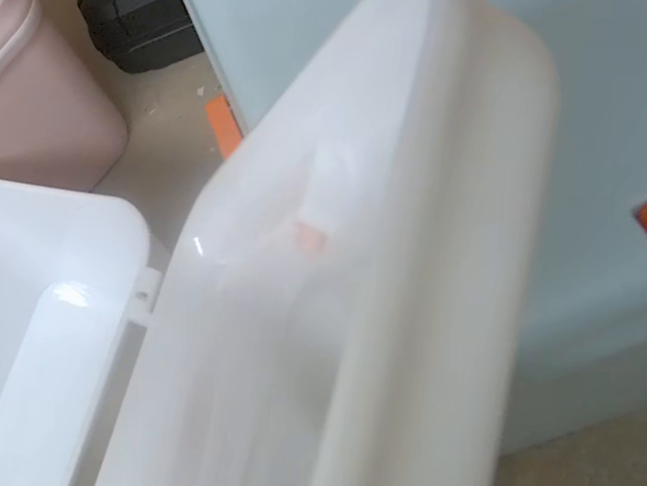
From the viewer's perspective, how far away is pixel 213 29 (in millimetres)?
233

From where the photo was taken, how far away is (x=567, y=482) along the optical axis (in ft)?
0.99

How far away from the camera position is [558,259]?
0.577ft

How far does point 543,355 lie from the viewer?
0.18m

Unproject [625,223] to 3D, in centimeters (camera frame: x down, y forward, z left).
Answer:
(-0.4, 17.6, -6.5)

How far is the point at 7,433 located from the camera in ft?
1.06

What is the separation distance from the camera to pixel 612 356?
0.20m

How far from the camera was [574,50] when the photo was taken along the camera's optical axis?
19.7cm

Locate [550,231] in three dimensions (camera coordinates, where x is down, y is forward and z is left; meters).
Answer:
(-0.003, 0.179, -0.051)

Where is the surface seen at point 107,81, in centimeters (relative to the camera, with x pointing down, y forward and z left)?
(-11.7, 45.2, 16.1)

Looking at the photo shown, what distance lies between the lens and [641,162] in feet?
0.59

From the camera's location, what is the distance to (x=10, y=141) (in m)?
0.33
